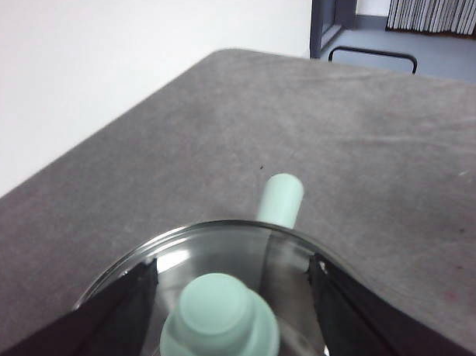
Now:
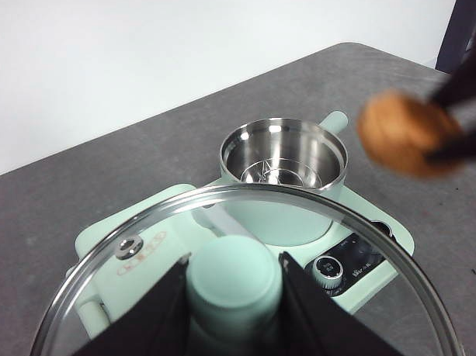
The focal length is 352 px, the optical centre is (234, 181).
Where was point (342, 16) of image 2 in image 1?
[206, 18]
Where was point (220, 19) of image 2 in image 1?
[23, 49]
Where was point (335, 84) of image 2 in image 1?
[228, 107]
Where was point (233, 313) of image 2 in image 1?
moved
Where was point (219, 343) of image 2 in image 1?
moved
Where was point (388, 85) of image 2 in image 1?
[294, 95]
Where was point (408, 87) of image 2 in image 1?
[317, 91]
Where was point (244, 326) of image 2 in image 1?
moved
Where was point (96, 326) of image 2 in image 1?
out of view
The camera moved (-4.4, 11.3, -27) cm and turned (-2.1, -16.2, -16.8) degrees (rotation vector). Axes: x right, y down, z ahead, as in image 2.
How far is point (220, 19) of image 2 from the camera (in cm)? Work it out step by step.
Same point in image 1: (23, 49)
Lens distortion: small
Without the rotation = (23, 49) rotated by (2.1, 16.2, 16.8) degrees = (181, 11)
Parallax in x = 181 - 220 = -39 px
Pixels from centre = 181 - 234 = -53 px
Depth = (focal length * move right - pixels from centre * move ahead) / parallax = (352 * (-4.4) - (-53) * (-27)) / (-39) = (-1548.8 - 1431) / (-39) = -2979.8 / (-39) = 76.4 cm
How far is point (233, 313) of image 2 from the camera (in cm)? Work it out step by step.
Same point in image 1: it moved, so can't triangulate
Depth ≈ 10.0 cm
